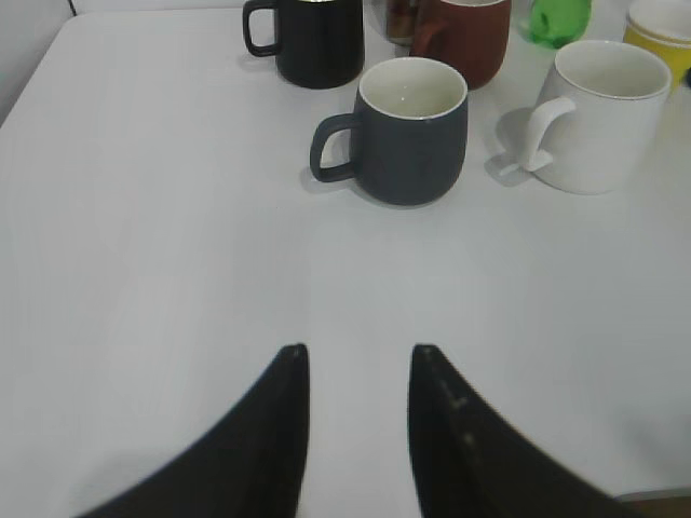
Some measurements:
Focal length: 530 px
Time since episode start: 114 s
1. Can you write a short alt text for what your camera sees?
Several mugs and other containers stand at the far side of a white table, with two dark gripper fingers in the foreground.
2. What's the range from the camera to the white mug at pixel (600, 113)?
0.368 meters
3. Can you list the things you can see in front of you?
Dark, white and reddish-brown mugs, a green object, a yellow-and-white container, a partly hidden brown object, a white table, gripper fingers
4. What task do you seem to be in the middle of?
I seem to be reaching over a table towards some mugs, perhaps to pick one up, though nothing is in my gripper yet.
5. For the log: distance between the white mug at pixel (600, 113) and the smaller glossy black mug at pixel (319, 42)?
0.251 meters
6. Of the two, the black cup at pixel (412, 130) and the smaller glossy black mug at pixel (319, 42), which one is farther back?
the smaller glossy black mug
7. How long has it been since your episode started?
114 seconds
